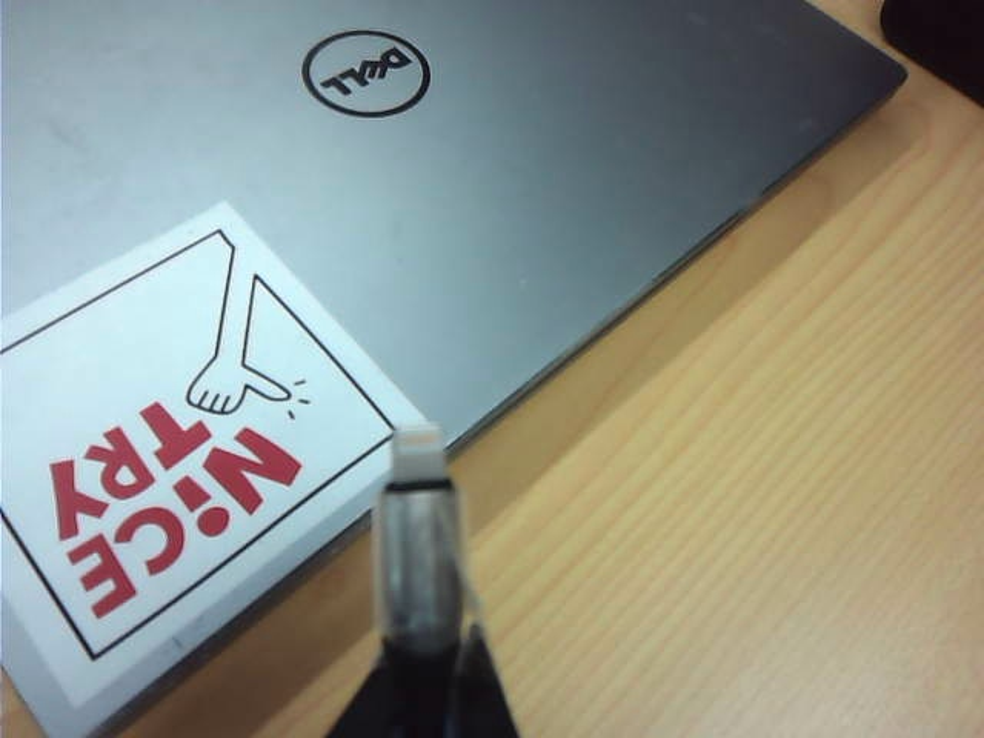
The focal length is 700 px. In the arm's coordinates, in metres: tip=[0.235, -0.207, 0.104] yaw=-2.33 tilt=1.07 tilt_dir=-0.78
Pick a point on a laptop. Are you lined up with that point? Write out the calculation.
Laptop: pixel (477, 177)
Spot straight below the gripper: (436, 650)
Gap right in the image ~ 0.000 m
Gap up in the image ~ 0.144 m
Image right, in the arm's axes = (cos(yaw), sin(yaw)) = (cos(-2.33), sin(-2.33)) = (-0.688, -0.725)
Image up, in the arm's axes = (-sin(yaw), cos(yaw)) = (0.725, -0.688)
Move = gap right * image right + gap up * image up = 0.000 * (-0.688, -0.725) + 0.144 * (0.725, -0.688) = (0.104, -0.099) m
Goal = tip + move = (0.235, -0.207) + (0.104, -0.099) = (0.339, -0.306) m
Distance to move = sqrt(0.104**2 + (-0.099)**2) = 0.144 m
Lined up (within 0.02 m)? 0.144 >= 0.02, so no
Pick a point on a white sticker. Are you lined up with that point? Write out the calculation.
White sticker: pixel (196, 415)
Spot straight below the gripper: (436, 650)
Gap right in the image ~ -0.062 m
Gap up in the image ~ 0.060 m
Image right, in the arm's axes = (cos(yaw), sin(yaw)) = (cos(-2.33), sin(-2.33)) = (-0.688, -0.725)
Image up, in the arm's axes = (-sin(yaw), cos(yaw)) = (0.725, -0.688)
Move = gap right * image right + gap up * image up = -0.062 * (-0.688, -0.725) + 0.060 * (0.725, -0.688) = (0.086, 0.004) m
Goal = tip + move = (0.235, -0.207) + (0.086, 0.004) = (0.321, -0.203) m
Distance to move = sqrt(0.086**2 + 0.004**2) = 0.086 m
Lined up (within 0.02 m)? 0.086 >= 0.02, so no
